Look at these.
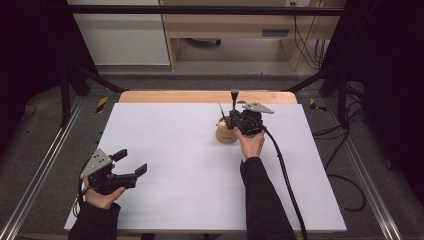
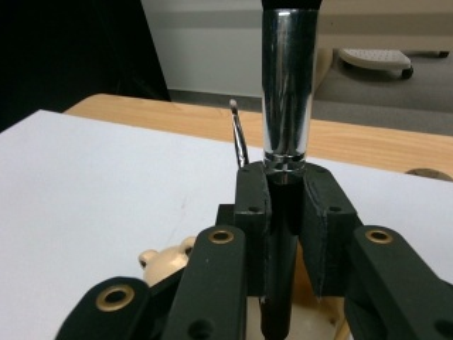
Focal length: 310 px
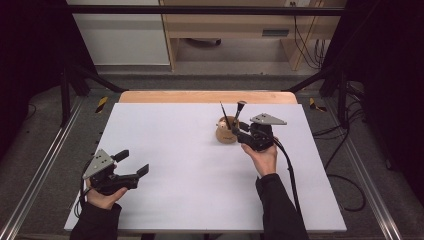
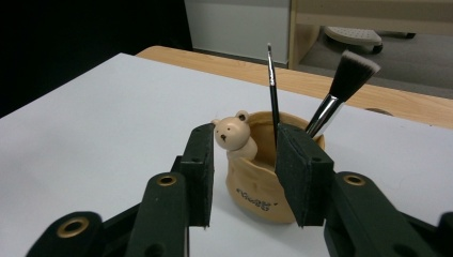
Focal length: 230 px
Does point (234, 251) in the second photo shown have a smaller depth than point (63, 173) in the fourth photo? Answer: Yes
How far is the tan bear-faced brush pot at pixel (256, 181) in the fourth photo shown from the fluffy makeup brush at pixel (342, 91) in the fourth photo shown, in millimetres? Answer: 90 mm
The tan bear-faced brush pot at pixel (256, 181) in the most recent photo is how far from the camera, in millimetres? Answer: 177 mm
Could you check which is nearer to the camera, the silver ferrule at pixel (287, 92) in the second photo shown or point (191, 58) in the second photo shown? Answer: The silver ferrule at pixel (287, 92) in the second photo shown
